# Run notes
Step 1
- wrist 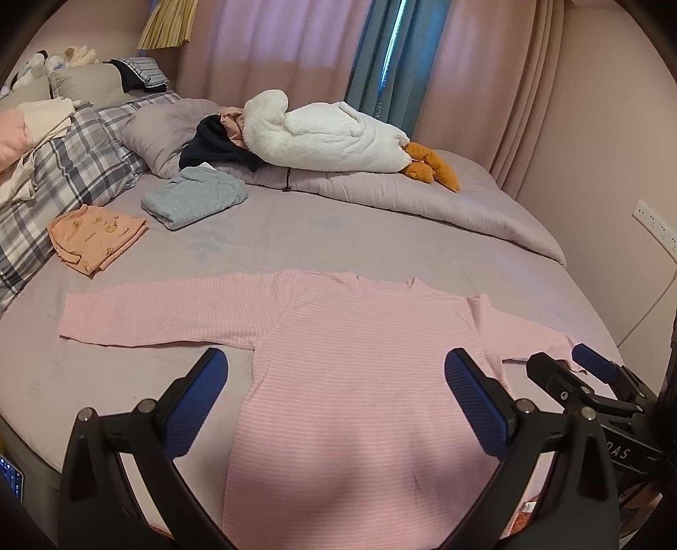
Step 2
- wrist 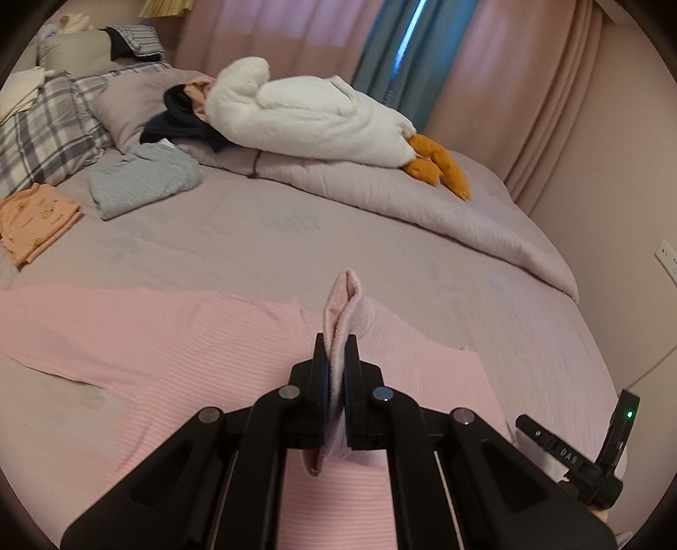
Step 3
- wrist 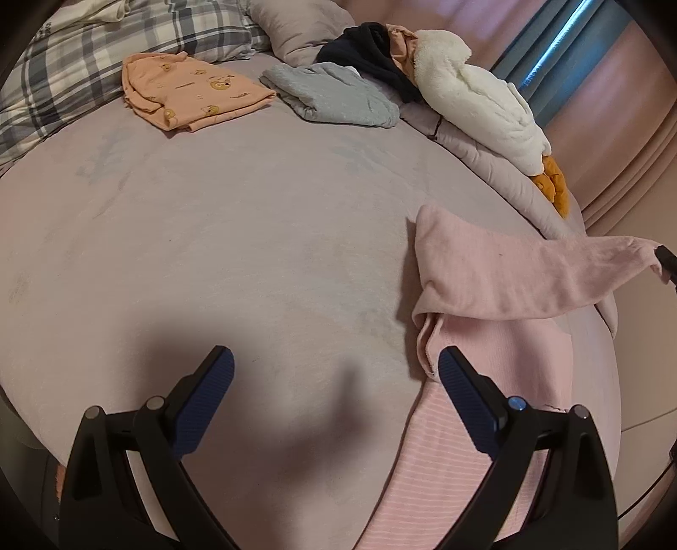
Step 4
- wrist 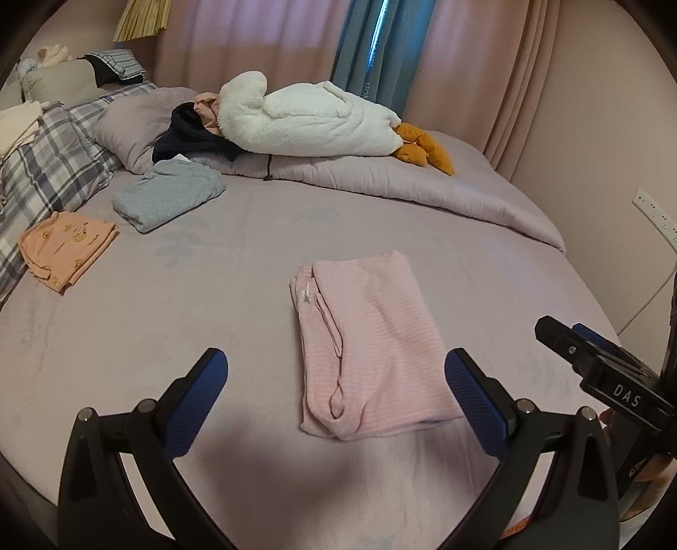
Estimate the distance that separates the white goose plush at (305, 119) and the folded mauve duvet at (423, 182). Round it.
35 cm
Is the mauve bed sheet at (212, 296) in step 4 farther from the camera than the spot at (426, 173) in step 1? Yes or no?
no
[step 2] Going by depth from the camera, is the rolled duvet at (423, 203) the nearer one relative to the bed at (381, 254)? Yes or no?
no
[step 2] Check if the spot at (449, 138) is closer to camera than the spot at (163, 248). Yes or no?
no
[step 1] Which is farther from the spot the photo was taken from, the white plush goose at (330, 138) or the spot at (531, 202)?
the spot at (531, 202)
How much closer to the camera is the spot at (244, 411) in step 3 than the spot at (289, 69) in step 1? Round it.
91 cm
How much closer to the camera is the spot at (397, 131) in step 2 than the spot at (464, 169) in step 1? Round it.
56 cm
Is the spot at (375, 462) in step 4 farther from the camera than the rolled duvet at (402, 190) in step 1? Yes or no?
no
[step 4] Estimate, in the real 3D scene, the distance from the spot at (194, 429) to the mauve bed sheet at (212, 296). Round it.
29 cm
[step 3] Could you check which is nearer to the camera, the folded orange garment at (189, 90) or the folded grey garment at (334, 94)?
the folded orange garment
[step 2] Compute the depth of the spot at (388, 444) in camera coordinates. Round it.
6 cm
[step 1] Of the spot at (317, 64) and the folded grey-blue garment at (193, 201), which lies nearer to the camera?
the folded grey-blue garment at (193, 201)
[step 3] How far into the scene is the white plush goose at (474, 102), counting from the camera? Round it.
41 cm
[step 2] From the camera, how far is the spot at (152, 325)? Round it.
23 cm
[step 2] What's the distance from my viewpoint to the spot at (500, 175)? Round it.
120 cm
